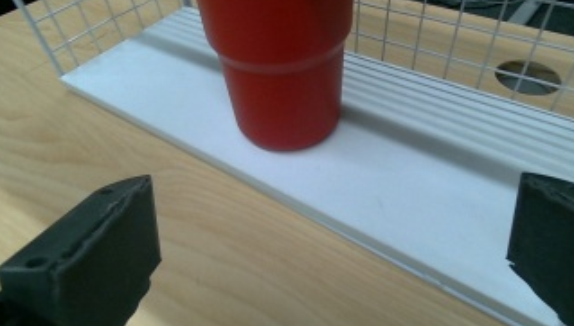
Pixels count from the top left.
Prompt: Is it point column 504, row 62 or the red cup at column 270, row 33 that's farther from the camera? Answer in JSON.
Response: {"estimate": "point column 504, row 62"}

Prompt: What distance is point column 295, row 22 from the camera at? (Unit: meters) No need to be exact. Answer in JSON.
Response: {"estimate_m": 0.20}

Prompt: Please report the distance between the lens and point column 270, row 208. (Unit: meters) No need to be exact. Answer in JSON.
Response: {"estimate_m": 0.25}

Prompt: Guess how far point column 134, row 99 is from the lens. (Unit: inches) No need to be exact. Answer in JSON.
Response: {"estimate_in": 13}

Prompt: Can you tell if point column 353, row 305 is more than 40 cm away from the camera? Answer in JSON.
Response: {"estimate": false}

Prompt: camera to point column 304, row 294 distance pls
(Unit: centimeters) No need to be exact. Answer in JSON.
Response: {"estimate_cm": 21}

